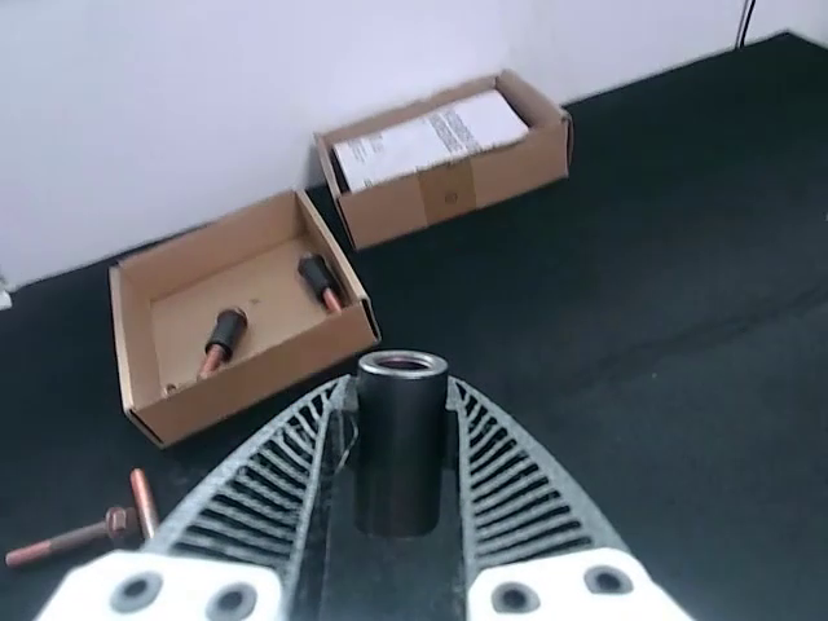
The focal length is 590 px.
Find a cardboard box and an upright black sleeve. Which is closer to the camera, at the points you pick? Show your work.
Cardboard box: at (175, 325), depth ≈ 43.9 cm
Upright black sleeve: at (403, 467), depth ≈ 12.4 cm
Comparison: 12.4 < 43.9
Answer: upright black sleeve
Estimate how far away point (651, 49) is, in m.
0.556
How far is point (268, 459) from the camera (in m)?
0.103
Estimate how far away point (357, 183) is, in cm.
47.1
